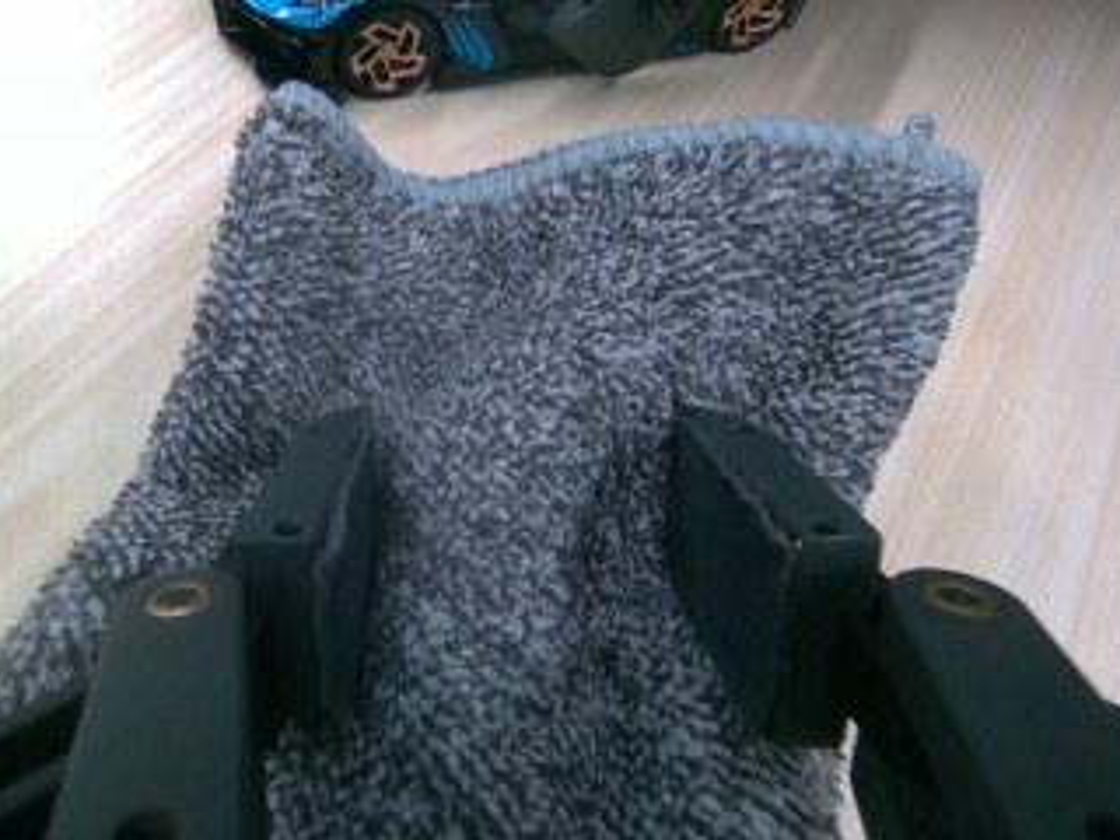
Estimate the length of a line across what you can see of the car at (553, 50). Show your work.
Physical size ≈ 12.1 cm
Opposite edges: (246, 50), (747, 50)
Size in the image = 747 − 246 = 501 px
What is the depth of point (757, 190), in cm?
9.7
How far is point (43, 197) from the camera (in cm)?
15.1
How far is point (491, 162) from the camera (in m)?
0.164
